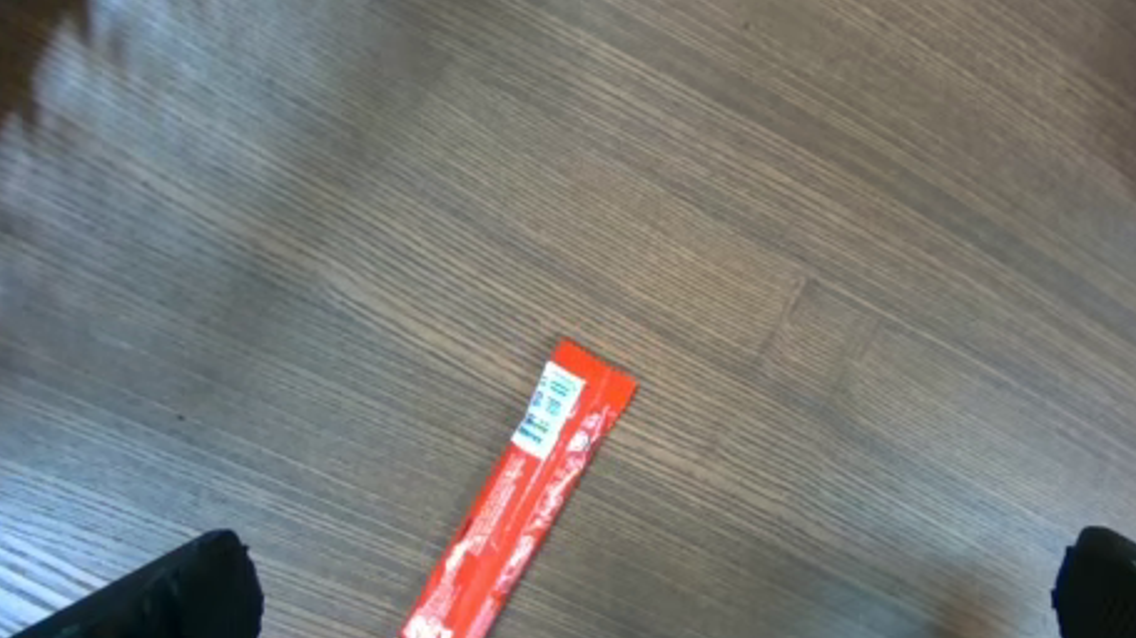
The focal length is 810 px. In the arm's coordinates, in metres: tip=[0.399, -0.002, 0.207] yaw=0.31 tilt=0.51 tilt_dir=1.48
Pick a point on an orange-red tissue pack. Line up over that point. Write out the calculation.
Orange-red tissue pack: pixel (586, 390)
Where the gripper would land: (535, 382)
Gap right in the picture ≈ 0.020 m
Gap up in the picture ≈ -0.003 m
Picture right, in the arm's axes = (cos(yaw), sin(yaw)) = (cos(0.31), sin(0.31)) = (0.952, 0.305)
Picture up, in the arm's axes = (-sin(yaw), cos(yaw)) = (-0.305, 0.952)
Move = gap right × picture right + gap up × picture up = 0.020 × (0.952, 0.305) + (-0.003) × (-0.305, 0.952) = (0.020, 0.003) m
Goal = tip + move = (0.399, -0.002) + (0.020, 0.003) = (0.419, 0.001) m
Distance to move = √(0.020² + 0.003²) = 0.02022 m
Lined up before the move (within 0.02 m)? 0.02022 ≥ 0.02, so no
